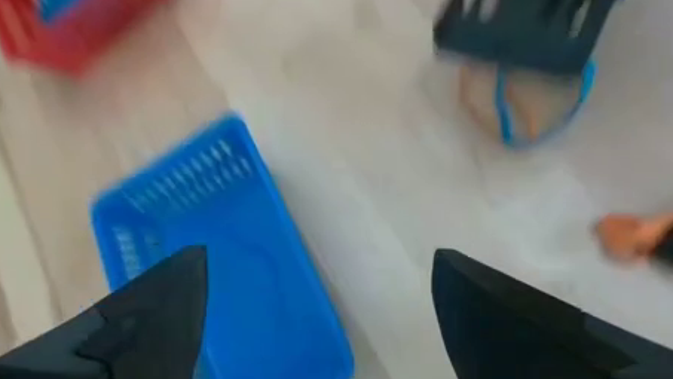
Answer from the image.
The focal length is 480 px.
<question>If this photo were rotated 180 degrees, which side would the blue basket at (204, 199) be on, left or right?</question>
<answer>Right</answer>
<question>Should a planner that only sees the right half of the picture be able to grasp the red basket at (61, 43)?</question>
<answer>No</answer>
<question>If you stood in front of the camera looking at it, would the red basket at (61, 43) be on your left?</question>
<answer>No</answer>
